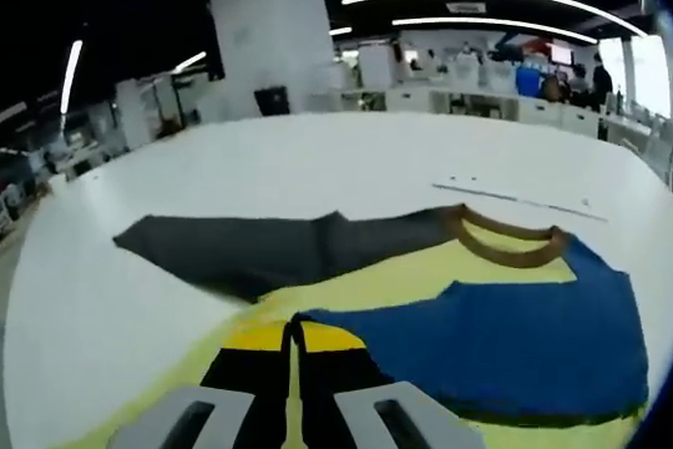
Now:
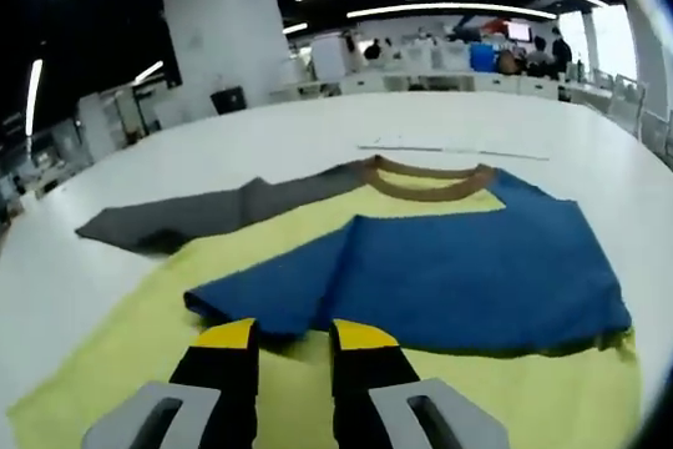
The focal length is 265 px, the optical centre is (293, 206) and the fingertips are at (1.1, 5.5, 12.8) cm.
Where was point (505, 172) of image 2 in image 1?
[576, 238]
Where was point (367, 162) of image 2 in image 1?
[451, 210]
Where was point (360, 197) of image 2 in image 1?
[452, 255]
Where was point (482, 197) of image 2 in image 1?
[558, 266]
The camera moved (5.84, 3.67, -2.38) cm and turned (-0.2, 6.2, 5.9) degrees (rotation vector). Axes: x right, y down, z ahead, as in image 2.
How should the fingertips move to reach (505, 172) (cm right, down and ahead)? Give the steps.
Same point in image 1: (576, 238)
Lens distortion: too large to triangulate
Depth by eye ≈ 20.0 cm
Right of the camera ≈ 21.1 cm
Down from the camera ≈ -3.4 cm
Offset = (right, down, depth) - fingertips = (21.1, -3.4, 20.0) - (1.1, 5.5, 12.8) = (20.0, -8.9, 7.2) cm
If I closed now, would that point be between the fingertips? no
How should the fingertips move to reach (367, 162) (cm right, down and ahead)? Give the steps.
Same point in image 1: (451, 210)
Lens distortion: too large to triangulate
Depth by eye ≈ 28.4 cm
Right of the camera ≈ 8.2 cm
Down from the camera ≈ -4.9 cm
Offset = (right, down, depth) - fingertips = (8.2, -4.9, 28.4) - (1.1, 5.5, 12.8) = (7.1, -10.4, 15.6) cm
If I closed now, would that point be between the fingertips? no
